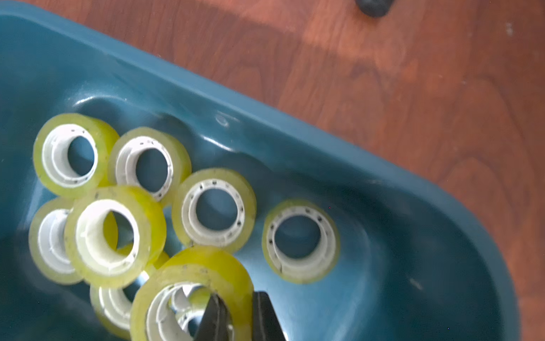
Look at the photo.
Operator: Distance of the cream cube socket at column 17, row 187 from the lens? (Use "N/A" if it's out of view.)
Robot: N/A
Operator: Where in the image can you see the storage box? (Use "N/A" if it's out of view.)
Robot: column 407, row 258
